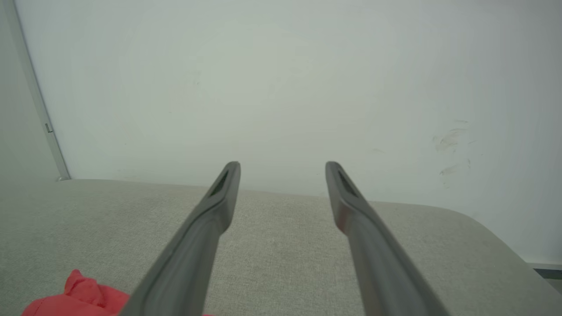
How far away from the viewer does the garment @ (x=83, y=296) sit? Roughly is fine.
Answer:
I'd estimate 9 in.
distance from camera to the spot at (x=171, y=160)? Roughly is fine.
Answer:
It's 30 in away.
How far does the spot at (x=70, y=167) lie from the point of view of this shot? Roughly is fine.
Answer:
It's 34 in away.
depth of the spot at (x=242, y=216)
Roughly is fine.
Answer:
16 in or so.
